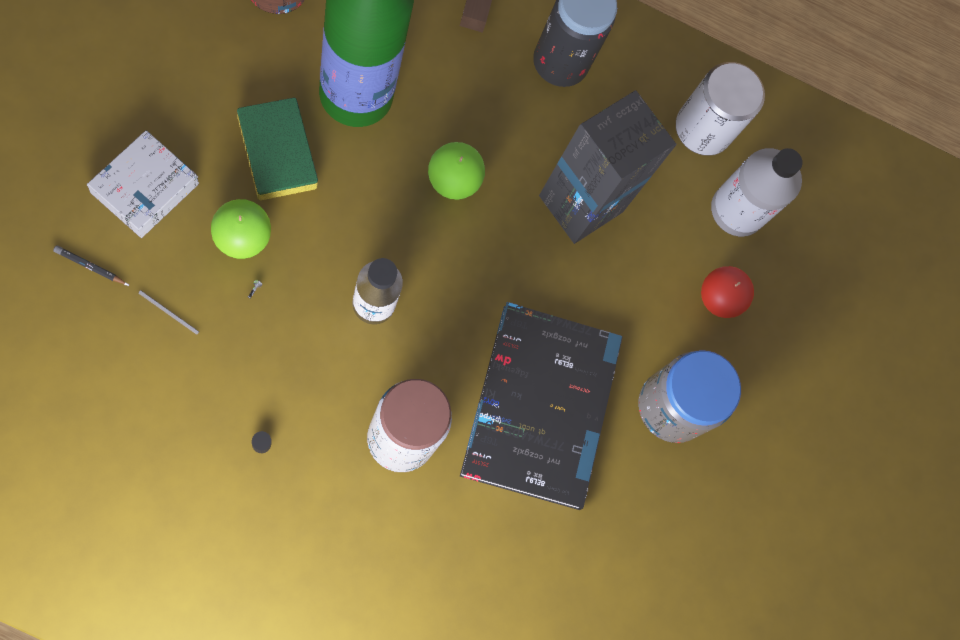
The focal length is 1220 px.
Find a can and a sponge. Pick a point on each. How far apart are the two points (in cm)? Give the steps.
Can: at (720, 108), depth: about 139.1 cm
Sponge: at (277, 148), depth: about 138.3 cm
Gap across the image: about 50.6 cm
Depth gap = 139.1 - 138.3 = 0.8 cm
Straight-line distance = sqrt(gap across the image^2 + depth gap^2) = sqrt(50.6^2 + 0.8^2) = 50.6 cm
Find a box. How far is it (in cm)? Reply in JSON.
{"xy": [606, 166], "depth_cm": 125.2}
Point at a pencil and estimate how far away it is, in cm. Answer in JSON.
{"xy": [88, 264], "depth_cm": 133.2}
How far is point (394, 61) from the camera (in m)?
1.302
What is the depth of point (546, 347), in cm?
138.0
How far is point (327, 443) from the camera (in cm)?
133.0
